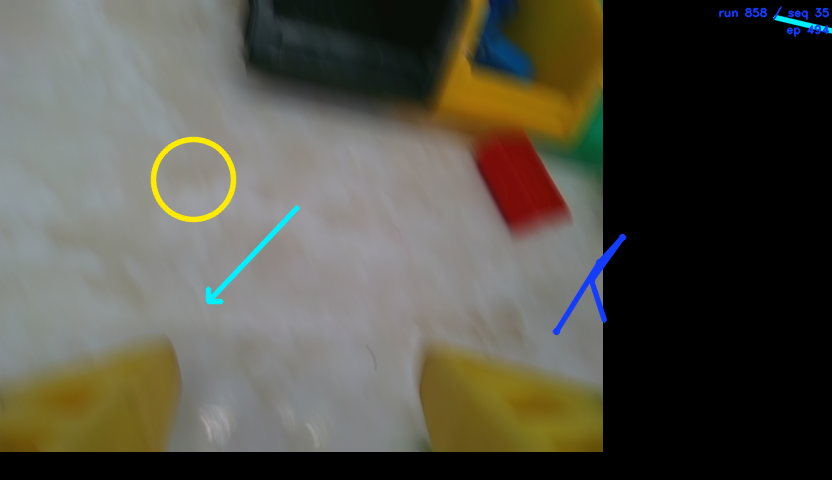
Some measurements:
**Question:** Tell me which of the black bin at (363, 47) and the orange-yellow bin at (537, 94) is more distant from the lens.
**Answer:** the orange-yellow bin

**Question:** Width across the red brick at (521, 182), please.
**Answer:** 3.9 cm

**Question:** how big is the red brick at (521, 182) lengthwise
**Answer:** 6.5 cm

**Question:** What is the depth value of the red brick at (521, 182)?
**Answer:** 23.9 cm

